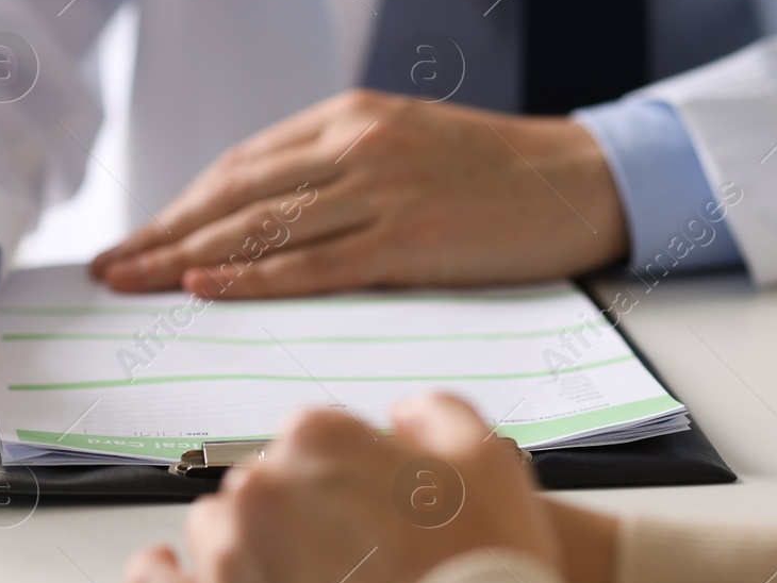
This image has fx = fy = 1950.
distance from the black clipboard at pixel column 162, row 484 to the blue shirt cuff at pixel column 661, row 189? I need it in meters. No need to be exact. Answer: 0.27 meters.
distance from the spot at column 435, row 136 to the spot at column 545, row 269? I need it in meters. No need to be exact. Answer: 0.07 meters.
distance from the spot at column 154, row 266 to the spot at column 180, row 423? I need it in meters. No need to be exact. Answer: 0.13 meters.
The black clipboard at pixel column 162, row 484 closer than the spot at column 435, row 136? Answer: Yes.
